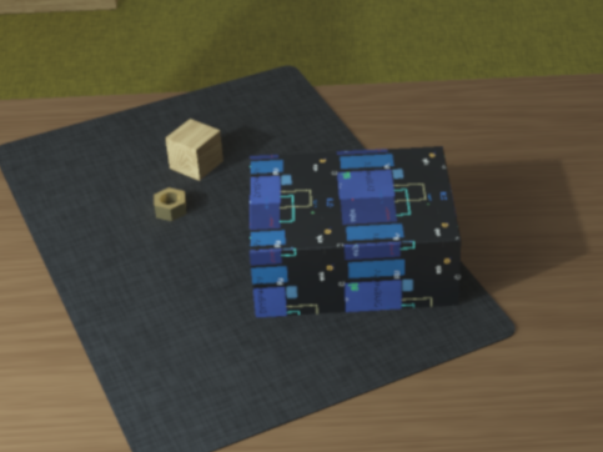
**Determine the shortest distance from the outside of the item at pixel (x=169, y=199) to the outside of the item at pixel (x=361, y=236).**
Approx. 0.060 meters.

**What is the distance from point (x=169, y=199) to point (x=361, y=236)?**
Approx. 0.217 meters.

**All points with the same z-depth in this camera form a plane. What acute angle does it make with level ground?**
Approx. 50 degrees.

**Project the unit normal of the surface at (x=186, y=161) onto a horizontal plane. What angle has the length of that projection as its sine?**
Approx. 90 degrees.

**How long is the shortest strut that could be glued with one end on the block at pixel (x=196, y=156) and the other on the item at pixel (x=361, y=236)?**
Approx. 0.077 meters.

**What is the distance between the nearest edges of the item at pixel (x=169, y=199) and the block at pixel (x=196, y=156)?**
Approx. 0.033 meters.

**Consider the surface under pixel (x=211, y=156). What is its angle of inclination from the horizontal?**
Approx. 90 degrees.

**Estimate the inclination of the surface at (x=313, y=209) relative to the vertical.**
Approx. 90 degrees.

